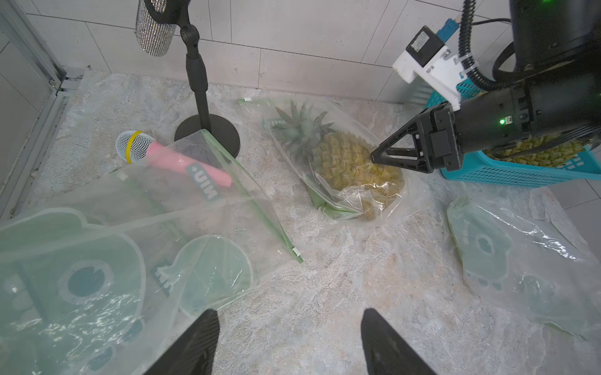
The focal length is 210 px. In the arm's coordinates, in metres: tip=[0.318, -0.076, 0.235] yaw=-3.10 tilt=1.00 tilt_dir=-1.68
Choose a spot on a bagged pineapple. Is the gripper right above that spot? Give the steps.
Bagged pineapple: pixel (326, 145)
Spot straight below the gripper: (256, 320)
Error right in the picture ~ 0.087 m
Error up in the picture ~ 0.230 m
Picture right, in the arm's axes = (cos(yaw), sin(yaw)) = (cos(-3.10), sin(-3.10)) = (-0.999, -0.042)
Picture up, in the arm's axes = (-sin(yaw), cos(yaw)) = (0.042, -0.999)
Move = error right * picture right + error up * picture up = 0.087 * (-0.999, -0.042) + 0.230 * (0.042, -0.999) = (-0.077, -0.233) m
Goal = tip + move = (0.318, -0.076) + (-0.077, -0.233) = (0.241, -0.309) m
Distance to move = sqrt((-0.077)**2 + (-0.233)**2) = 0.245 m
Lined up (within 0.02 m)? 0.245 >= 0.02, so no
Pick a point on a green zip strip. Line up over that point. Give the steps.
Green zip strip: pixel (213, 143)
Spot straight below the gripper: (256, 320)
Error right in the picture ~ -0.091 m
Error up in the picture ~ 0.238 m
Picture right, in the arm's axes = (cos(yaw), sin(yaw)) = (cos(-3.10), sin(-3.10)) = (-0.999, -0.042)
Picture up, in the arm's axes = (-sin(yaw), cos(yaw)) = (0.042, -0.999)
Move = error right * picture right + error up * picture up = -0.091 * (-0.999, -0.042) + 0.238 * (0.042, -0.999) = (0.101, -0.234) m
Goal = tip + move = (0.318, -0.076) + (0.101, -0.234) = (0.419, -0.310) m
Distance to move = sqrt(0.101**2 + (-0.234)**2) = 0.255 m
Lined up to begin with (within 0.02 m)? 0.255 >= 0.02, so no
